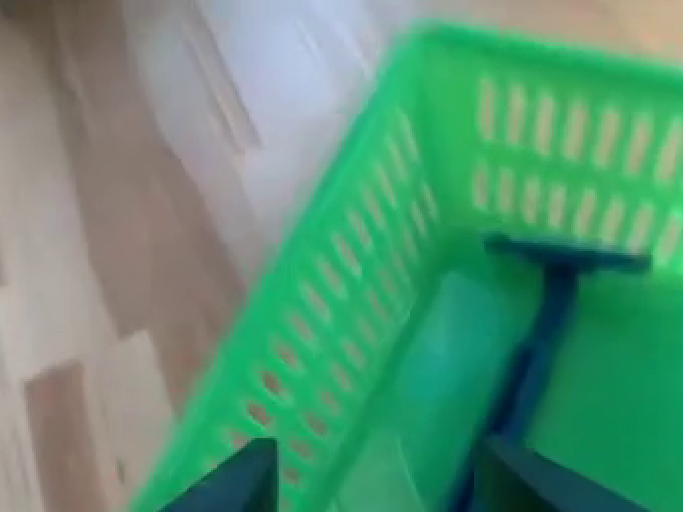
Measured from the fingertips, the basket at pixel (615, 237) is 9.4 centimeters away.
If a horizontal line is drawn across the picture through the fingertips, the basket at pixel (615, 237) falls above it.
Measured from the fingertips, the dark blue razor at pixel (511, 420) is 5.8 centimeters away.
